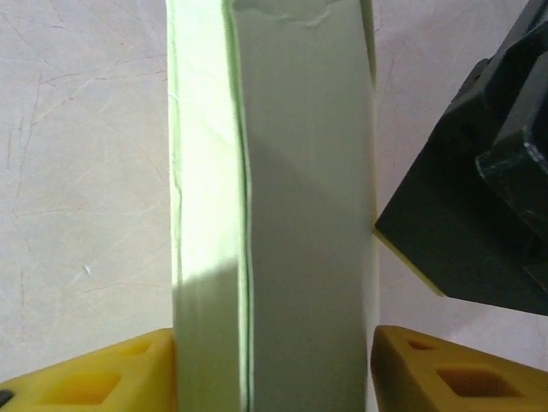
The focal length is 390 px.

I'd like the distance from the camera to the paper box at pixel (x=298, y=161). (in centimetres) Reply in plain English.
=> Measured from the camera, the paper box at pixel (x=298, y=161) is 8.0 cm away.
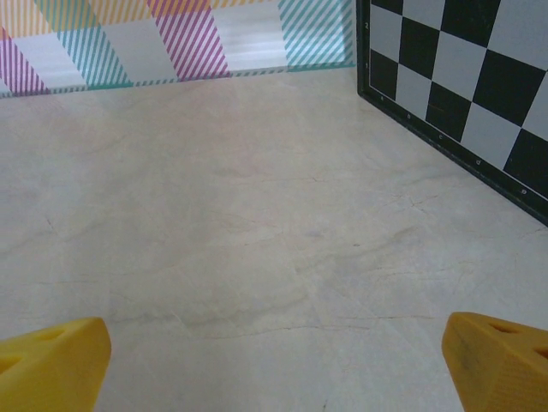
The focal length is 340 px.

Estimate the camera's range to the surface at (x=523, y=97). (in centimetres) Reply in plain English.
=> From where the picture was taken, the surface at (x=523, y=97) is about 21.3 cm away.
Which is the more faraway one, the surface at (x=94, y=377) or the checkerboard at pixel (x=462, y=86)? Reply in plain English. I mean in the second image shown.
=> Between the surface at (x=94, y=377) and the checkerboard at pixel (x=462, y=86), the object deeper in the scene is the checkerboard at pixel (x=462, y=86).
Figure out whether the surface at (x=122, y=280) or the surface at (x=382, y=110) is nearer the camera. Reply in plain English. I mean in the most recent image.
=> Between the surface at (x=382, y=110) and the surface at (x=122, y=280), the one closer to the camera is the surface at (x=122, y=280).
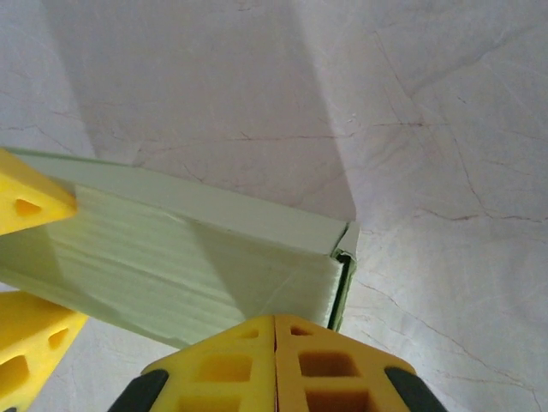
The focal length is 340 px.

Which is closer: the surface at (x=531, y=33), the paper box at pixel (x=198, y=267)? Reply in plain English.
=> Between the surface at (x=531, y=33) and the paper box at pixel (x=198, y=267), the lens is nearest to the paper box at pixel (x=198, y=267).
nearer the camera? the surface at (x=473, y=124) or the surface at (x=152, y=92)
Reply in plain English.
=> Between the surface at (x=152, y=92) and the surface at (x=473, y=124), the nearer to the camera turns out to be the surface at (x=473, y=124).
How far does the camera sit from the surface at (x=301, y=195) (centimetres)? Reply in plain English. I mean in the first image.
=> The camera is separated from the surface at (x=301, y=195) by 8.0 cm.
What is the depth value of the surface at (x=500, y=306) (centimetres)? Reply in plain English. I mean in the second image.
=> The estimated depth of the surface at (x=500, y=306) from the camera is 21.0 cm.
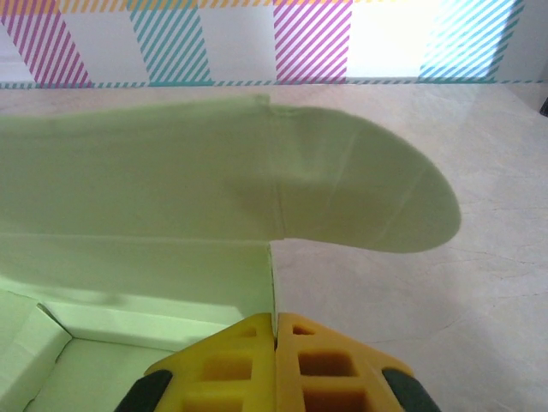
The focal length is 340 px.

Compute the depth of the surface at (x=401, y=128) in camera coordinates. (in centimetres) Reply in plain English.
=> As far as I can tell, the surface at (x=401, y=128) is 33.6 cm from the camera.
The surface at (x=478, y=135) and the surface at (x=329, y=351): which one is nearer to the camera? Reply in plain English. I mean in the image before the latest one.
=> Of the two, the surface at (x=478, y=135) and the surface at (x=329, y=351), the one nearest the camera is the surface at (x=329, y=351).
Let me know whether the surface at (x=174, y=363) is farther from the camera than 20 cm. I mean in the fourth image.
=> no
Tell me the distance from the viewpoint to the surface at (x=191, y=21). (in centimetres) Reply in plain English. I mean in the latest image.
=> The surface at (x=191, y=21) has a depth from the camera of 39.1 cm.
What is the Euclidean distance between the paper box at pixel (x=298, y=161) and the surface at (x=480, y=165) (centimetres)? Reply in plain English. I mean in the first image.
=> The real-world distance between the paper box at pixel (x=298, y=161) and the surface at (x=480, y=165) is approximately 3.3 cm.
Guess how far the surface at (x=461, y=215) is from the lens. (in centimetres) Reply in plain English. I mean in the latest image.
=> The range from the camera to the surface at (x=461, y=215) is 25.6 cm.
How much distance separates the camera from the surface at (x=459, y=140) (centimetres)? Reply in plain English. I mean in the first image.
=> Along the camera's viewing axis, the surface at (x=459, y=140) is 9.5 cm out.
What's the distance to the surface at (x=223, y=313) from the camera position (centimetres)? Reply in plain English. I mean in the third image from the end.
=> The z-distance from the camera to the surface at (x=223, y=313) is 24.4 cm.
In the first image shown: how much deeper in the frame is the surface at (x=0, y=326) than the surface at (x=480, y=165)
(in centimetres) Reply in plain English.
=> The depth gap between the surface at (x=480, y=165) and the farther surface at (x=0, y=326) is 5.9 cm.
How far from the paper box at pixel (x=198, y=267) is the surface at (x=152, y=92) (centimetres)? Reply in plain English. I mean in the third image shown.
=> The vector from the surface at (x=152, y=92) to the paper box at pixel (x=198, y=267) has a length of 16.4 cm.
